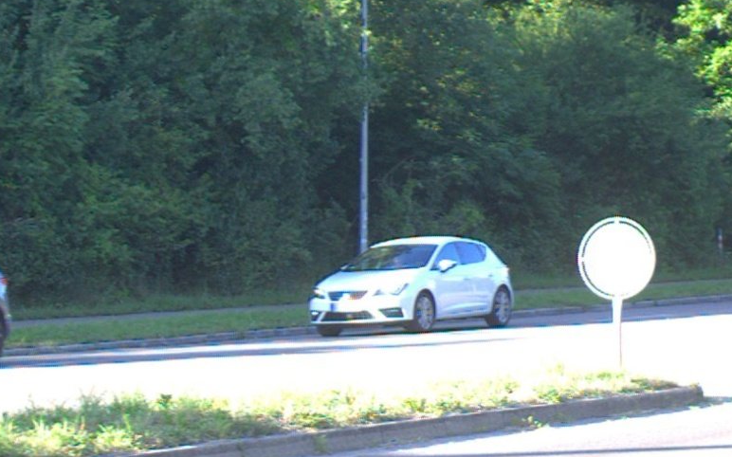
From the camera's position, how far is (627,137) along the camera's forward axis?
7299 cm

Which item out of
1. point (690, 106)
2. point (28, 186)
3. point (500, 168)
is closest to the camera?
point (28, 186)

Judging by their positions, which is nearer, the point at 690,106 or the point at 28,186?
the point at 28,186

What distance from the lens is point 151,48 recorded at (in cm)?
6114

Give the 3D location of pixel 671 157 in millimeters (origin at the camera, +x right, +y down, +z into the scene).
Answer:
(7038, -1611, 74657)

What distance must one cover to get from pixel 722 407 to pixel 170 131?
32.6m

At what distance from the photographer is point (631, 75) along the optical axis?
73.2m

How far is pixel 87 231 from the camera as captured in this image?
180 ft

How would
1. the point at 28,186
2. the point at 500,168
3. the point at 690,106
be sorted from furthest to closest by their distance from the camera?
1. the point at 690,106
2. the point at 500,168
3. the point at 28,186

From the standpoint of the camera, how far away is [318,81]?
59.0 m

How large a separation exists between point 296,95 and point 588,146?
54.1 feet

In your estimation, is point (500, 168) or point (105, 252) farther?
point (500, 168)

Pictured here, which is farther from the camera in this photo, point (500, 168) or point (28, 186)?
point (500, 168)

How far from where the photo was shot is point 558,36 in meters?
73.6

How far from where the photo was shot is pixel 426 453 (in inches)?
816

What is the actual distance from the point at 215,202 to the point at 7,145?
651 cm

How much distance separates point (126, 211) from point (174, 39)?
491 centimetres

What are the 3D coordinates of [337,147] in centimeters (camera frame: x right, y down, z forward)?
(-56, -155, 6281)

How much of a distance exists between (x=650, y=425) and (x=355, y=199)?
1802 inches

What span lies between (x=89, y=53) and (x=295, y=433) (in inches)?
1373

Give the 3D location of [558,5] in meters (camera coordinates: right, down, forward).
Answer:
(4.53, -5.20, 76.30)

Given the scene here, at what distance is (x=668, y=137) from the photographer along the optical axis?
7284 centimetres

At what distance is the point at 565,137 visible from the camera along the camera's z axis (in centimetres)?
7274
